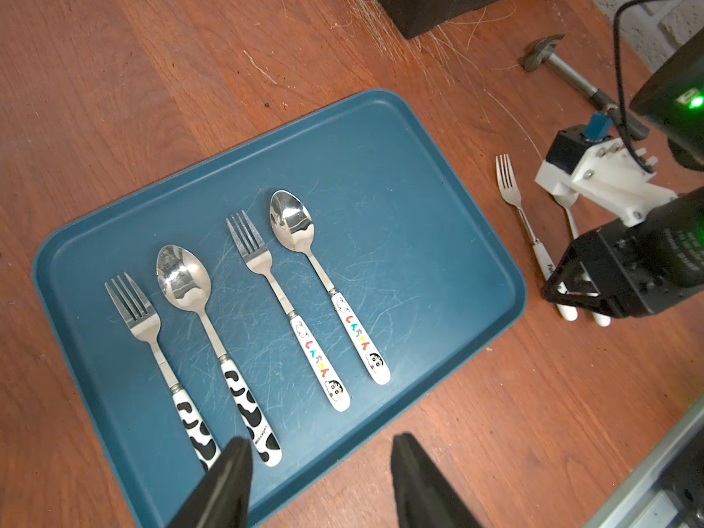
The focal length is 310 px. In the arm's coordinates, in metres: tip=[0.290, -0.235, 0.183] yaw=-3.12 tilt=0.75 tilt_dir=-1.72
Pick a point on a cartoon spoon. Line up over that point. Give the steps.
Cartoon spoon: pixel (294, 221)
Spot straight below the gripper: (296, 386)
Gap right in the image: about -0.005 m
Gap up in the image: about 0.129 m
Image right, in the arm's axes = (cos(yaw), sin(yaw)) = (cos(-3.12), sin(-3.12)) = (-1.000, -0.022)
Image up, in the arm's axes = (-sin(yaw), cos(yaw)) = (0.022, -1.000)
Move = gap right * image right + gap up * image up = -0.005 * (-1.000, -0.022) + 0.129 * (0.022, -1.000) = (0.008, -0.129) m
Target = tip + move = (0.290, -0.235) + (0.008, -0.129) = (0.298, -0.364) m
Distance to move = sqrt(0.008^2 + (-0.129)^2) = 0.129 m
Lined up before moving (within 0.02 m)? 0.129 >= 0.02, so no
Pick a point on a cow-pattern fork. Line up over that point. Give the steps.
Cow-pattern fork: pixel (140, 315)
Spot straight below the gripper: (296, 386)
Gap right in the image: about -0.127 m
Gap up in the image: about 0.053 m
Image right, in the arm's axes = (cos(yaw), sin(yaw)) = (cos(-3.12), sin(-3.12)) = (-1.000, -0.022)
Image up, in the arm's axes = (-sin(yaw), cos(yaw)) = (0.022, -1.000)
Move = gap right * image right + gap up * image up = -0.127 * (-1.000, -0.022) + 0.053 * (0.022, -1.000) = (0.128, -0.050) m
Target = tip + move = (0.290, -0.235) + (0.128, -0.050) = (0.418, -0.285) m
Distance to move = sqrt(0.128^2 + (-0.050)^2) = 0.137 m
Lined up before moving (within 0.02 m)? 0.137 >= 0.02, so no
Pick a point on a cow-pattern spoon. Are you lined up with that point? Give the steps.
Cow-pattern spoon: pixel (182, 278)
Spot straight below the gripper: (296, 386)
Gap right in the image: about -0.092 m
Gap up in the image: about 0.080 m
Image right, in the arm's axes = (cos(yaw), sin(yaw)) = (cos(-3.12), sin(-3.12)) = (-1.000, -0.022)
Image up, in the arm's axes = (-sin(yaw), cos(yaw)) = (0.022, -1.000)
Move = gap right * image right + gap up * image up = -0.092 * (-1.000, -0.022) + 0.080 * (0.022, -1.000) = (0.094, -0.078) m
Target = tip + move = (0.290, -0.235) + (0.094, -0.078) = (0.384, -0.313) m
Distance to move = sqrt(0.094^2 + (-0.078)^2) = 0.122 m
Lined up (within 0.02 m)? 0.122 >= 0.02, so no
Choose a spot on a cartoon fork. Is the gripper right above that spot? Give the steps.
Cartoon fork: pixel (254, 254)
Spot straight below the gripper: (296, 386)
Gap right in the image: about -0.039 m
Gap up in the image: about 0.104 m
Image right, in the arm's axes = (cos(yaw), sin(yaw)) = (cos(-3.12), sin(-3.12)) = (-1.000, -0.022)
Image up, in the arm's axes = (-sin(yaw), cos(yaw)) = (0.022, -1.000)
Move = gap right * image right + gap up * image up = -0.039 * (-1.000, -0.022) + 0.104 * (0.022, -1.000) = (0.041, -0.103) m
Target = tip + move = (0.290, -0.235) + (0.041, -0.103) = (0.331, -0.338) m
Distance to move = sqrt(0.041^2 + (-0.103)^2) = 0.111 m
Lined up (within 0.02 m)? 0.111 >= 0.02, so no
